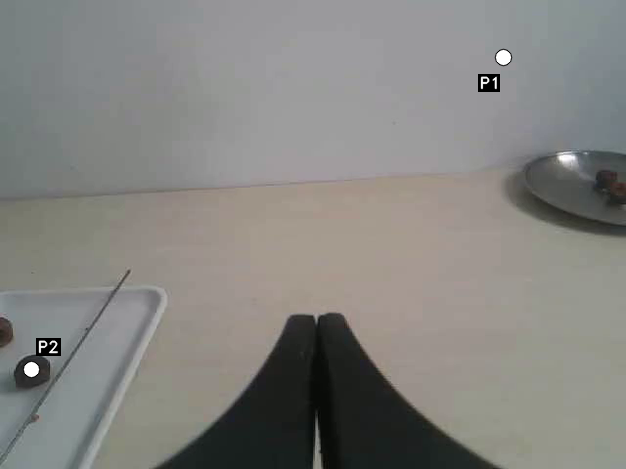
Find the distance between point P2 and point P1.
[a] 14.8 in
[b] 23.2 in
b
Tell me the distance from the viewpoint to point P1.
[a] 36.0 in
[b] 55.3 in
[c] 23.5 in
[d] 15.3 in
c
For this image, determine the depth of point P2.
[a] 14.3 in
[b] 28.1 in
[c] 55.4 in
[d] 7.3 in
a
